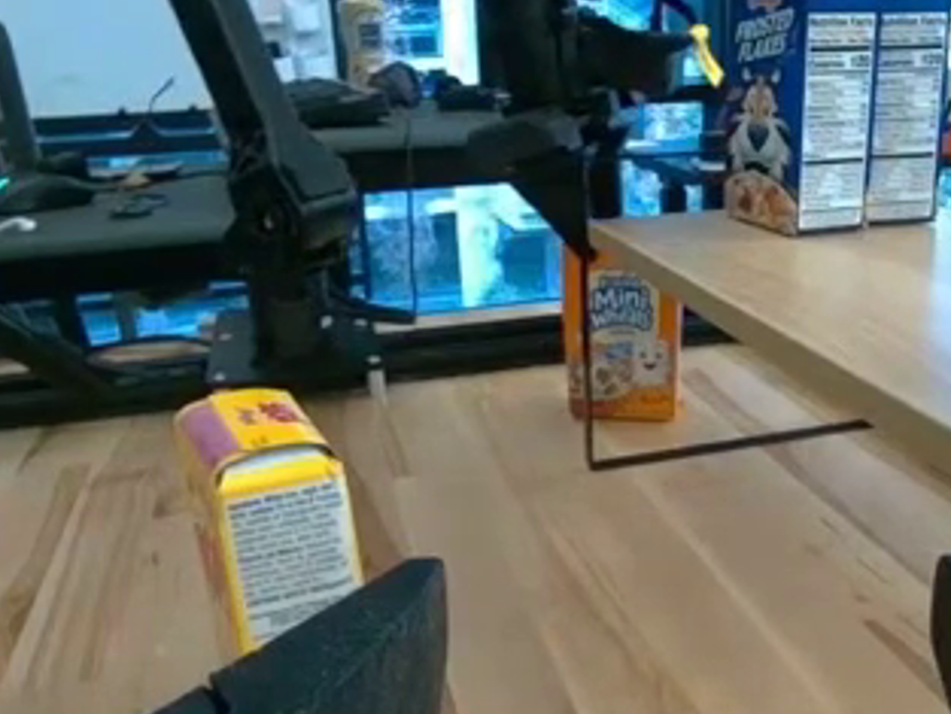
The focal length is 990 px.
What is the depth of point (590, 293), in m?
0.617
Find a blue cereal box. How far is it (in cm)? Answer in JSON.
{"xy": [803, 1], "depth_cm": 44.2}
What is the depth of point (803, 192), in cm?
47.2
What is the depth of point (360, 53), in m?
1.470
